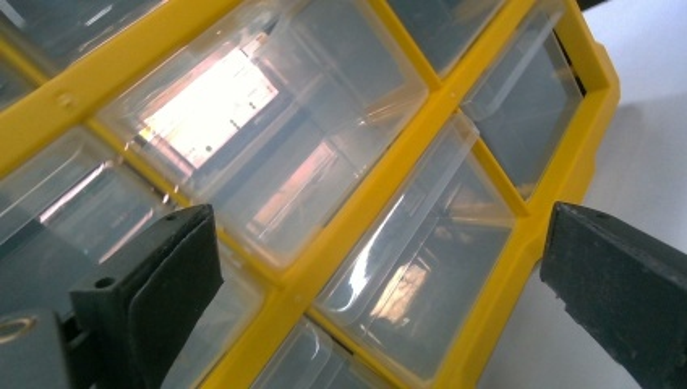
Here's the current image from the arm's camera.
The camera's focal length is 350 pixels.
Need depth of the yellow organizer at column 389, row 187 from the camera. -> Close to 15.6 centimetres.
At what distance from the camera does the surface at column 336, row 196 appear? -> Its depth is about 15.3 centimetres.
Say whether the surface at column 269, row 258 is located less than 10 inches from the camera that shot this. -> yes
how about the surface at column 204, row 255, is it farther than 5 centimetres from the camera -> yes
